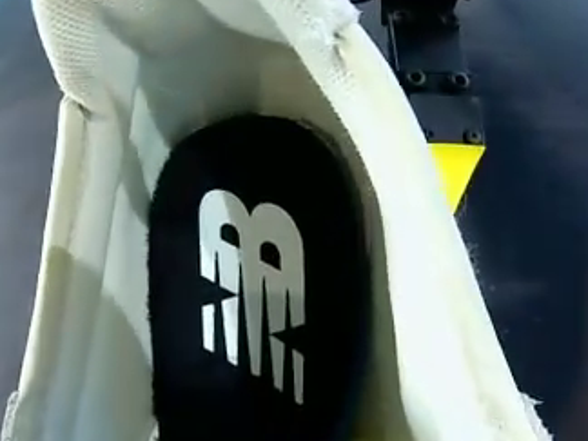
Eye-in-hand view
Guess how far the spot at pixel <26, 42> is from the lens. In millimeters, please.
The spot at pixel <26, 42> sits 225 mm from the camera.

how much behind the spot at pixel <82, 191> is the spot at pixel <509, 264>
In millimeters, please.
How much farther the spot at pixel <509, 264> is than the spot at pixel <82, 191> from the camera: 71 mm.

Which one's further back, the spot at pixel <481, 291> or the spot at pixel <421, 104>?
Between the spot at pixel <481, 291> and the spot at pixel <421, 104>, the object deeper in the scene is the spot at pixel <481, 291>.

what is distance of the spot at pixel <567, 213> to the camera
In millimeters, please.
From where the picture was taken, the spot at pixel <567, 213> is about 137 mm away.

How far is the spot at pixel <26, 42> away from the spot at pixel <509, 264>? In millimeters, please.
The vector from the spot at pixel <26, 42> to the spot at pixel <509, 264> has a length of 343 mm.

